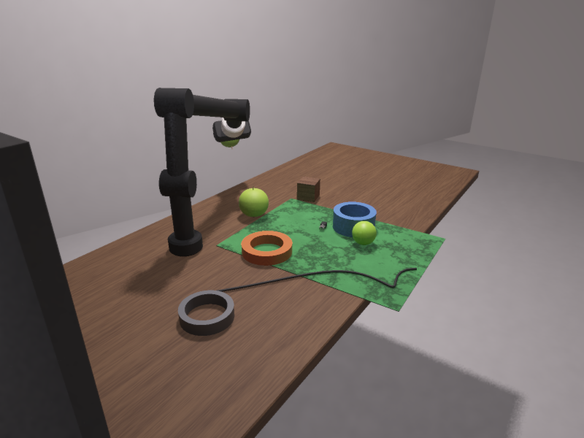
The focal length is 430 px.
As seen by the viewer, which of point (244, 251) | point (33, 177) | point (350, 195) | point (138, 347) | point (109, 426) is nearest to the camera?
point (33, 177)

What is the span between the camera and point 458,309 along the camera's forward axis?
7.496ft

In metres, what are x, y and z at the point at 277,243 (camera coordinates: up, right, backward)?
(-0.058, -0.034, -1.006)

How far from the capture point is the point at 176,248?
95.3 cm

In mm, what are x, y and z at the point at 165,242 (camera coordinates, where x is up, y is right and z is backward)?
(-57, -303, -1021)

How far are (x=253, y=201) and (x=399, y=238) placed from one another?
0.378 meters

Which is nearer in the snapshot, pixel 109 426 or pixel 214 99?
pixel 109 426

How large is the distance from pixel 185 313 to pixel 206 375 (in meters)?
0.133

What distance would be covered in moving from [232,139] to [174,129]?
429mm

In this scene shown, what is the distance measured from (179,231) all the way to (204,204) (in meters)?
0.280

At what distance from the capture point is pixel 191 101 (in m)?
0.885

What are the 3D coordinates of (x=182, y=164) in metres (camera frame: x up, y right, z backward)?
(0.114, -0.229, -0.895)

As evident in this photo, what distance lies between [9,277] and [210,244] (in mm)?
731

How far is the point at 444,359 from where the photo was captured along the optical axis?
1.958m

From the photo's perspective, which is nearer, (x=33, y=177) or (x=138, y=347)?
(x=33, y=177)

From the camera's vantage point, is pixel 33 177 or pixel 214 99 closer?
pixel 33 177

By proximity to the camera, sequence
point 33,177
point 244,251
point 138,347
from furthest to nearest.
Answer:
1. point 244,251
2. point 138,347
3. point 33,177

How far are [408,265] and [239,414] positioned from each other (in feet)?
1.649

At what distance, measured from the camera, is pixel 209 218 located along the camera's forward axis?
1137mm

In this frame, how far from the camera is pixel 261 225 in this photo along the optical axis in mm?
1098

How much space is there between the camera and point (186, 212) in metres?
0.935

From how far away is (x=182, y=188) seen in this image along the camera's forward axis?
894mm

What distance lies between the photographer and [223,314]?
747 mm
